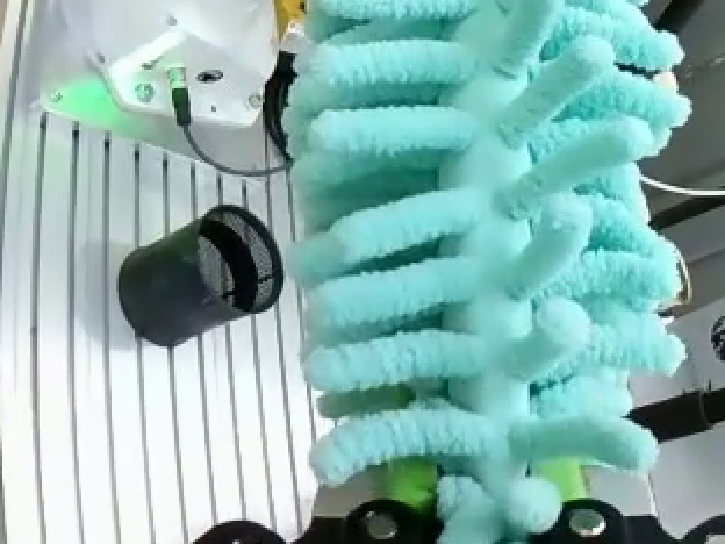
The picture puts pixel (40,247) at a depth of 59 centimeters.
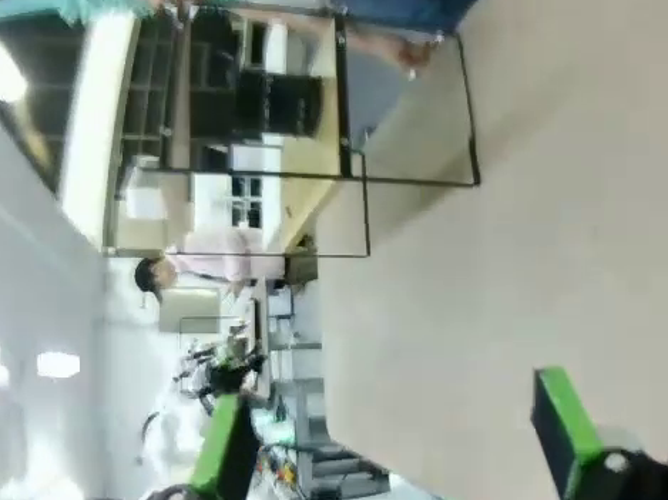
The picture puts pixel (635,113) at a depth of 33 centimeters.
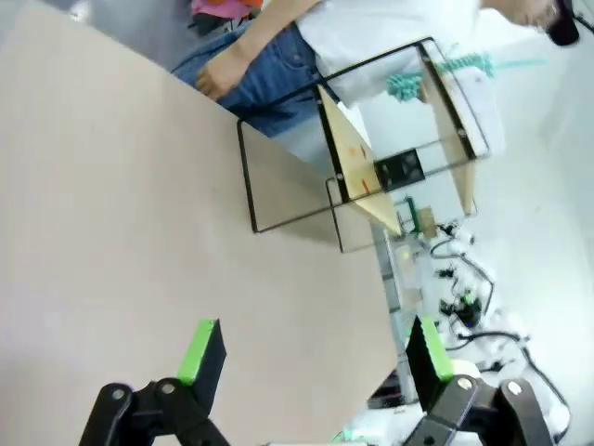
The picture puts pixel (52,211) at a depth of 24 centimeters.
